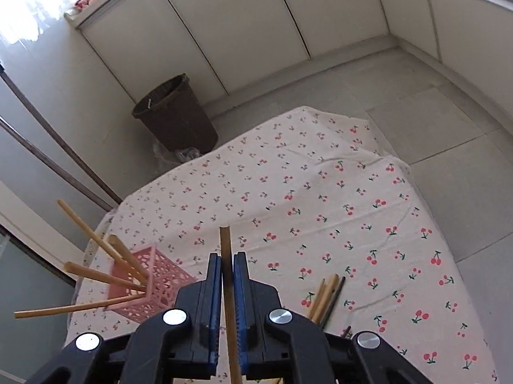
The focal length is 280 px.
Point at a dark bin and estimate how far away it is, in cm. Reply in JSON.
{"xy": [173, 114], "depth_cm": 97.7}
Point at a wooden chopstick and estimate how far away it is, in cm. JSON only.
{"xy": [46, 311], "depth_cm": 23.6}
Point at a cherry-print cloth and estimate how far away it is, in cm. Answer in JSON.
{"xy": [307, 194], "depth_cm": 37.9}
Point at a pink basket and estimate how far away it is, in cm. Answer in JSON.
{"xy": [168, 278], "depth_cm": 31.9}
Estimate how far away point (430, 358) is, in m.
0.175
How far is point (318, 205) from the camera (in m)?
0.362
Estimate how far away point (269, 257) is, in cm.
35.3
